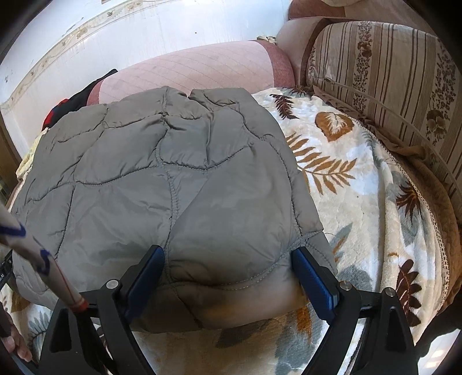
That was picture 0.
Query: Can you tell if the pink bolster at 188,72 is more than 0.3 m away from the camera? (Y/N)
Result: Y
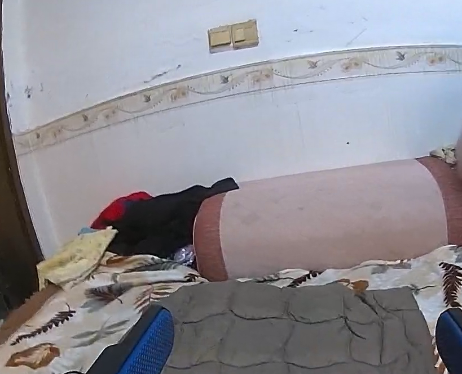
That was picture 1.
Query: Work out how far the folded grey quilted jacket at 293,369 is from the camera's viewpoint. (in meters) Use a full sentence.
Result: The image puts the folded grey quilted jacket at 293,369 at a depth of 0.413 m.
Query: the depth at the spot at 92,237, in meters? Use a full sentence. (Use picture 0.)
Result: The distance between the lens and the spot at 92,237 is 0.096 m.
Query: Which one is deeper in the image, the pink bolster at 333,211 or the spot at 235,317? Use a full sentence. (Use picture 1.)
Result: Between the spot at 235,317 and the pink bolster at 333,211, the greater distance from the camera belongs to the pink bolster at 333,211.
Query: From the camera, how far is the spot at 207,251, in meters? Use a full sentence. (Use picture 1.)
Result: The distance between the camera and the spot at 207,251 comes out to 0.989 m.
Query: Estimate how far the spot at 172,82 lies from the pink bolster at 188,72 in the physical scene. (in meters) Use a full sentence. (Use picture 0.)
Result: The vector from the pink bolster at 188,72 to the spot at 172,82 has a length of 0.061 m.
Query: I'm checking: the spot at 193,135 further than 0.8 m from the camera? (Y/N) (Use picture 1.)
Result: Y
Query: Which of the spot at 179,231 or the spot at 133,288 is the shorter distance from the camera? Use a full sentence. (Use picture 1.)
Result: Comparing the spot at 179,231 with the spot at 133,288, the nearer to the camera is the spot at 133,288.
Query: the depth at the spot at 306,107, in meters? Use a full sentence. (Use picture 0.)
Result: Seen from the camera, the spot at 306,107 lies at a depth of 0.389 m.
